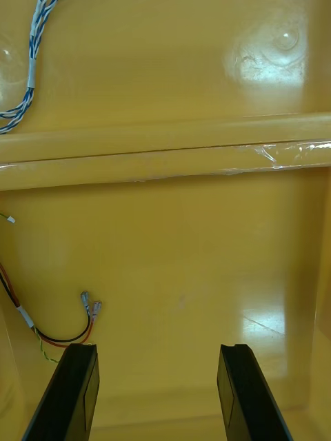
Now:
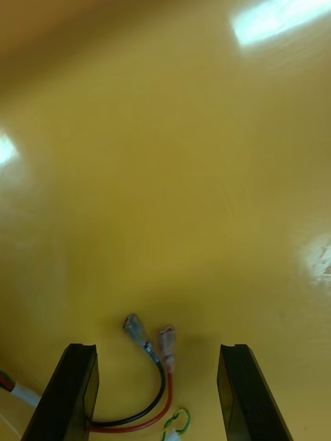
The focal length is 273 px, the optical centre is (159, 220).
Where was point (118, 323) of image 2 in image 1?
[78, 291]
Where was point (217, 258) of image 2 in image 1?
[130, 278]
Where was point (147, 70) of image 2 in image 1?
[127, 201]
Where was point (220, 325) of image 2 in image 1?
[122, 307]
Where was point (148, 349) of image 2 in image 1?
[87, 308]
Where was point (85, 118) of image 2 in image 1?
[98, 208]
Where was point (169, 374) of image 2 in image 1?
[91, 323]
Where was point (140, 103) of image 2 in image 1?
[121, 210]
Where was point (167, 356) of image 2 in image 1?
[94, 314]
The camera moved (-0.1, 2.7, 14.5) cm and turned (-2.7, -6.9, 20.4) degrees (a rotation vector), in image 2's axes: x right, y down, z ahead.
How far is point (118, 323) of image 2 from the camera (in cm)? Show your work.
Match in image 1: (78, 291)
Lens distortion: small
With the camera's turn undone = (78, 291) rotated by (2.7, 6.9, -20.4) degrees = (139, 293)
Disparity in y = 293 - 323 = -30 px
Pixels from centre = 293 - 220 = 73 px
Depth = (focal length × move down - pixels from centre × move ahead) / disparity = (273 × 2.7 - 73 × 14.5) / (-30) = (737.1 - 1058.5) / (-30) = -321.4 / (-30) = 10.7 cm
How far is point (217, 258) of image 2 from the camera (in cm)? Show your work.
Match in image 1: (130, 278)
Lens distortion: small
With the camera's turn undone = (130, 278) rotated by (2.7, 6.9, -20.4) degrees = (182, 265)
Disparity in x = 182 - 217 = -35 px
Pixels from centre = 182 - 159 = 23 px
Depth = (focal length × move right - pixels from centre × move ahead) / disparity = (273 × (-0.1) - 23 × 14.5) / (-35) = (-27.3 - 333.5) / (-35) = -360.8 / (-35) = 10.3 cm
